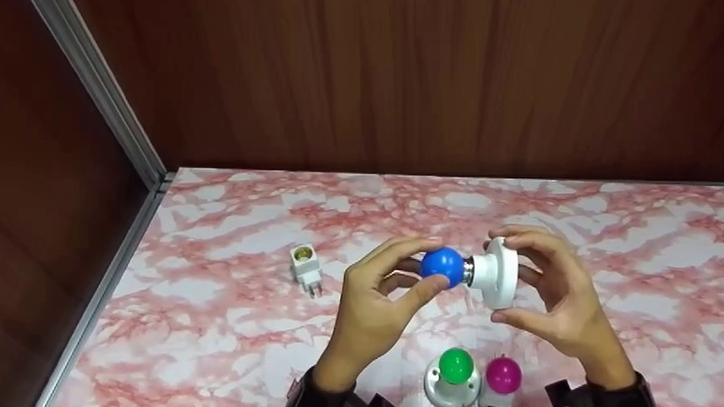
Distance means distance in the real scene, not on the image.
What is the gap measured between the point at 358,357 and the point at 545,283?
0.694ft

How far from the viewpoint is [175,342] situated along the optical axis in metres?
0.665

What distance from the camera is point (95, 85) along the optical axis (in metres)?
0.780

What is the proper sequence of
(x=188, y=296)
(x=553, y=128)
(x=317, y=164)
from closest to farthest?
1. (x=188, y=296)
2. (x=553, y=128)
3. (x=317, y=164)

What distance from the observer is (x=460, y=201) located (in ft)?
2.684

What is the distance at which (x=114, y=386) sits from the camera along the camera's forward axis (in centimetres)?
62.4

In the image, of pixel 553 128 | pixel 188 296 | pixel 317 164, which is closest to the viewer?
pixel 188 296

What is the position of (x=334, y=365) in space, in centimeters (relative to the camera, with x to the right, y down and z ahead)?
(-2.5, 15.0, 40.6)

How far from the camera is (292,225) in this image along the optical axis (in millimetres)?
808

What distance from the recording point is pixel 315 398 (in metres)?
0.400

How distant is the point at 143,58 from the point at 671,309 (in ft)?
3.025

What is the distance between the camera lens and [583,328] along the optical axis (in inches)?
15.62

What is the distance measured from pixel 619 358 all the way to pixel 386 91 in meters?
0.546

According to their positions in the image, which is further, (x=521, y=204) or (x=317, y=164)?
(x=317, y=164)

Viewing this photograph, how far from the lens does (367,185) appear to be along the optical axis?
33.98 inches

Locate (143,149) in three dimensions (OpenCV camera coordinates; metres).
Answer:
(-0.408, -0.100, 0.886)

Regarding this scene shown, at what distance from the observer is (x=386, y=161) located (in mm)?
870

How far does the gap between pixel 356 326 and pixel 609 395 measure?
0.847 feet

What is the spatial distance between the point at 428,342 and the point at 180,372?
34.9 cm

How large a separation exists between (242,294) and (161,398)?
177mm

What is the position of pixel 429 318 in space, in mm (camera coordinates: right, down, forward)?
(102, 173, 656)

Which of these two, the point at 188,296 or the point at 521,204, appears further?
the point at 521,204
